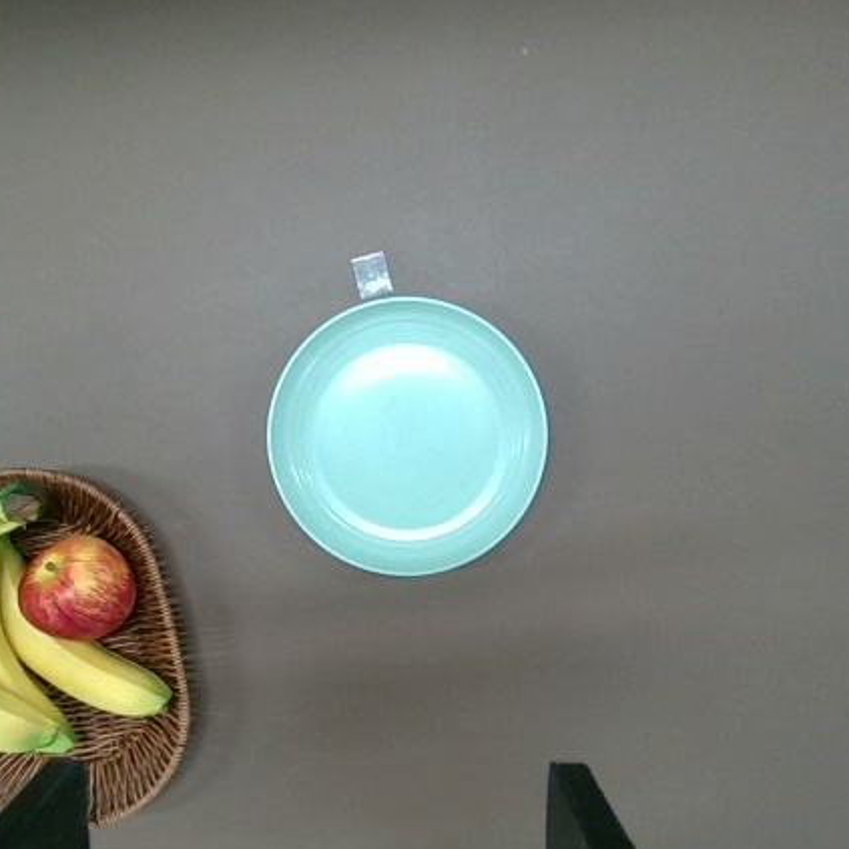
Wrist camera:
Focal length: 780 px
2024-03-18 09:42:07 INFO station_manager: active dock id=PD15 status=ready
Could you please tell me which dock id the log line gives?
PD15
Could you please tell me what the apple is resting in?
A brown wicker basket.
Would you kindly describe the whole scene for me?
A round, pale turquoise plate sits empty on a plain grey surface, with a small shiny silvery piece at its upper edge. At the lower left, a woven basket holding bananas and a red and yellow apple is partly in view. Two dark gripper tips show along the bottom edge.
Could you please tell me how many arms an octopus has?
Eight arms.
wrist cam: the pale mint-green plate seen at <408, 438> above or below the jaws' center line, how far
Answer in m.
0.060 m up
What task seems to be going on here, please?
It may be a gripper getting ready to move fruit between the basket and the plate, though nothing is being held yet.
